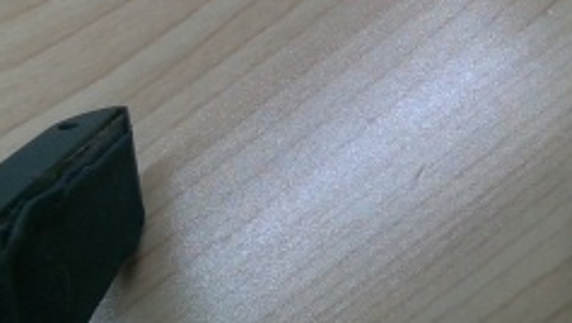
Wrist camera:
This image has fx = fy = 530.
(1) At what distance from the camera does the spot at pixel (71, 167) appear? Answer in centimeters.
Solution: 7.5 cm
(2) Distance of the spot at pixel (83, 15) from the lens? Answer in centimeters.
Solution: 12.2 cm
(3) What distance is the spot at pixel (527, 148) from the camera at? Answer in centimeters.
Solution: 10.2 cm
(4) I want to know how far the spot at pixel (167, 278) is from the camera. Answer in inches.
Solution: 3.9 in
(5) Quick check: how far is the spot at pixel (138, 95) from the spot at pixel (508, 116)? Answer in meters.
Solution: 0.077 m
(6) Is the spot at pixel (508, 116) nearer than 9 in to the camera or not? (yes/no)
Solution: yes
